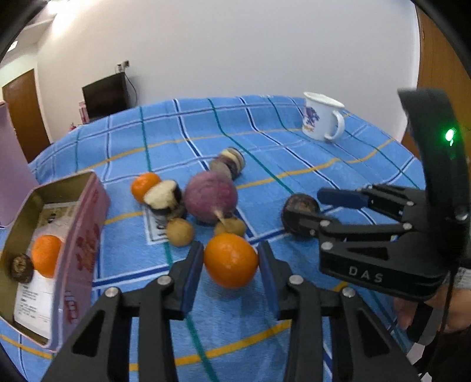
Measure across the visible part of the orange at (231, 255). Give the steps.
Actual size ≈ 3.6 cm
Edge pixels: (219, 285), (240, 236)
Apparent size = √((240 − 219)² + (285 − 236)²) = 53 px
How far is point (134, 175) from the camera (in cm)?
23.8
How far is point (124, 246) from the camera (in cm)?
15.3
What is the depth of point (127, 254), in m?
0.147
